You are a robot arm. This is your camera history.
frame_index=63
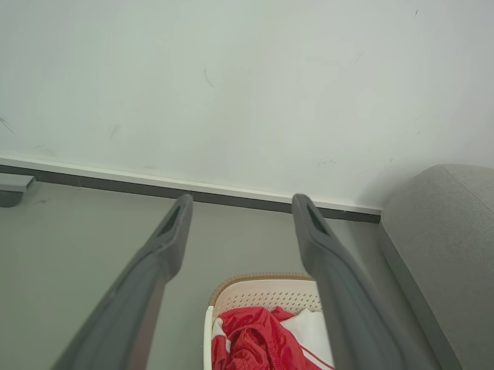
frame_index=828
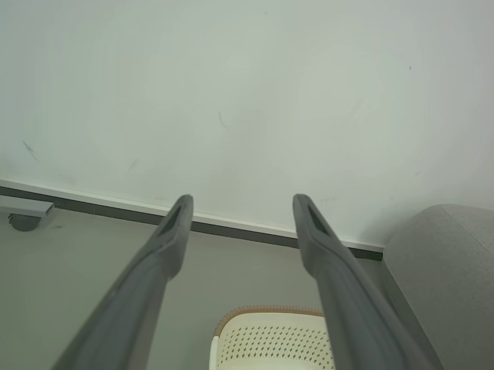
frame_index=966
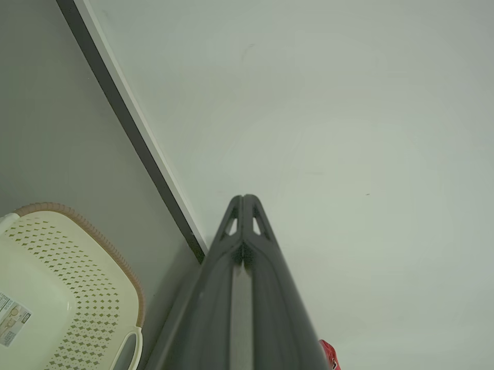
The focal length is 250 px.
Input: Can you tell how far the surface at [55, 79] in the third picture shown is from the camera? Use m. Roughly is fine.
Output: 0.48 metres
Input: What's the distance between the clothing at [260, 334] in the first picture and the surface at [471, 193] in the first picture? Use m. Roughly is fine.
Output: 0.55 metres
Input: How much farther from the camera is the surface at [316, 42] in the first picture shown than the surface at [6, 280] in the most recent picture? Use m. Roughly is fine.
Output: 0.19 metres
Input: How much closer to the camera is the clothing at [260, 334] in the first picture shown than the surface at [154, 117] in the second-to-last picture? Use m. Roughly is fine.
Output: 0.19 metres
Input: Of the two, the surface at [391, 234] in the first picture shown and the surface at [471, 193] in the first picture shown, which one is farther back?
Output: the surface at [391, 234] in the first picture shown
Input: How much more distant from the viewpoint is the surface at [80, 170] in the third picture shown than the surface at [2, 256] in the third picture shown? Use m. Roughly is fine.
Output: 0.16 metres
